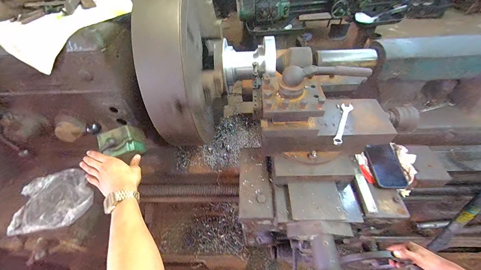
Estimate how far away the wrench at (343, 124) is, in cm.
54.3
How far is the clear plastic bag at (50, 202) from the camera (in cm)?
67.8
